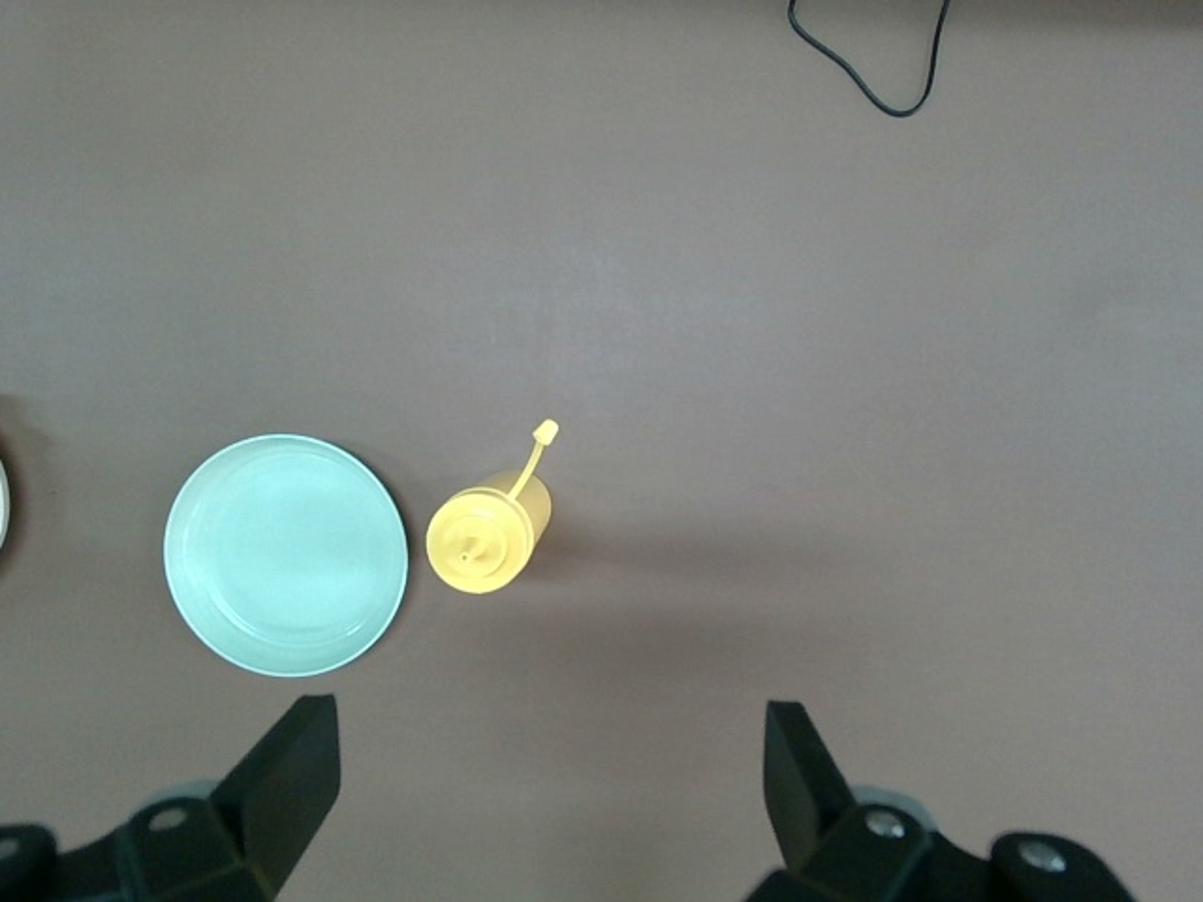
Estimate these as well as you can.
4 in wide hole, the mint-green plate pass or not no
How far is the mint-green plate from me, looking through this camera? It's 23.7 in away.
